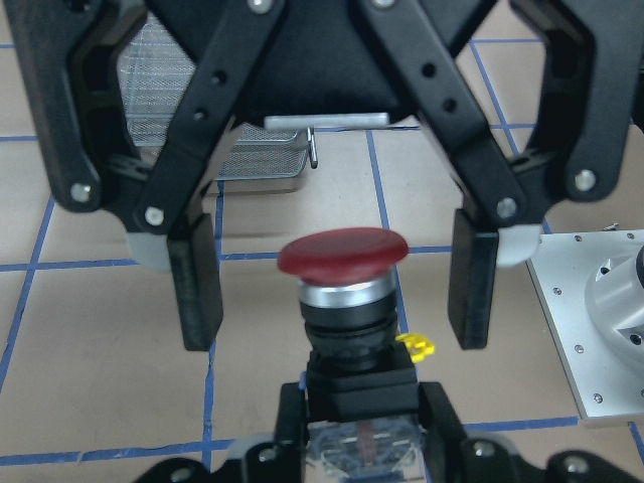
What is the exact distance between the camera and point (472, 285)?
0.132 meters

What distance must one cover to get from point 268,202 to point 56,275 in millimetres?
296

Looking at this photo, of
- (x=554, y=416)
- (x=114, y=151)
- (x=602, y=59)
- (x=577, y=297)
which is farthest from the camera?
(x=577, y=297)

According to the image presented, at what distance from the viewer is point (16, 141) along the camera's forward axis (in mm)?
728

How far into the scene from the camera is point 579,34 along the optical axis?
0.340ft

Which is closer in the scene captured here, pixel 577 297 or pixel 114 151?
pixel 114 151

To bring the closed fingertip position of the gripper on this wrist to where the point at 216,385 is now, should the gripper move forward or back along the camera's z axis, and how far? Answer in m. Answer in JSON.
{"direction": "forward", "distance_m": 0.382}

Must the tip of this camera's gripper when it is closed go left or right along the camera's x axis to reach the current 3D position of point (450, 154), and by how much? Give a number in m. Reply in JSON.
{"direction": "right", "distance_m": 0.018}

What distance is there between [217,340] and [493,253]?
49.4cm

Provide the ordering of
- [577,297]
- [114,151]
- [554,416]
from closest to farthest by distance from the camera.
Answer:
[114,151]
[554,416]
[577,297]

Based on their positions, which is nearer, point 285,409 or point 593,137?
point 593,137

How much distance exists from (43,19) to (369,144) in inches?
26.95

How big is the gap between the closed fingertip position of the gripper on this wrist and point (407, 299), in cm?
46.5

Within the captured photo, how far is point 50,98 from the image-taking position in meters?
0.110

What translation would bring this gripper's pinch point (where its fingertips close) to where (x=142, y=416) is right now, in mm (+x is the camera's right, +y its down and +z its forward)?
(-216, 136, 360)

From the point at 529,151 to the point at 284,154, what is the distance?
622mm

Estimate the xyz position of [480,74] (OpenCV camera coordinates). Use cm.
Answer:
(29.0, -31.4, 86.9)

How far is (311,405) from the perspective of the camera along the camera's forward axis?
0.140m

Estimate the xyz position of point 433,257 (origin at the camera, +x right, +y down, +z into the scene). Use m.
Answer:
(0.152, 0.019, 0.653)

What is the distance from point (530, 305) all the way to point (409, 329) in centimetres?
17.1

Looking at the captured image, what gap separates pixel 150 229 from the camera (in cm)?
12.5

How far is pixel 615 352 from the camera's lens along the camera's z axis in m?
0.577

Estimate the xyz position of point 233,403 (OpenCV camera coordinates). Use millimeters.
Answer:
(-104, 183, 533)

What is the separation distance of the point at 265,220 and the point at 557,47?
580mm

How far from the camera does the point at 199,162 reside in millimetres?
116

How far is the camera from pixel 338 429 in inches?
5.41

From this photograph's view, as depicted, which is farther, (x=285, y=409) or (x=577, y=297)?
(x=577, y=297)
